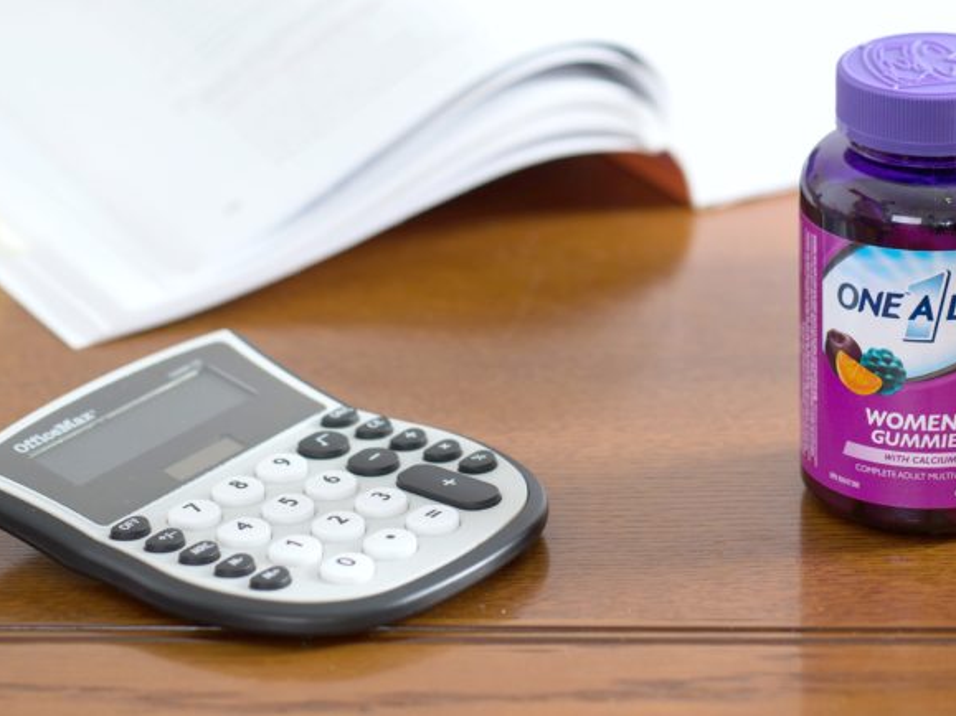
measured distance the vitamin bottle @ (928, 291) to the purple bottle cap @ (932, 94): 4.6 centimetres.
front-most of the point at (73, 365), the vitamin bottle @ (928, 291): The vitamin bottle @ (928, 291).
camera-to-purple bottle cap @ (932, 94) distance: 76.4 centimetres.
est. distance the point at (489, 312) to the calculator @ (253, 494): 14.4 centimetres.
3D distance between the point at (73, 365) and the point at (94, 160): 10.6 centimetres.
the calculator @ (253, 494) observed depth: 80.2 centimetres.
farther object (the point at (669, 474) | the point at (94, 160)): The point at (94, 160).
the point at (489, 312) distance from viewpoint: 93.1 centimetres.
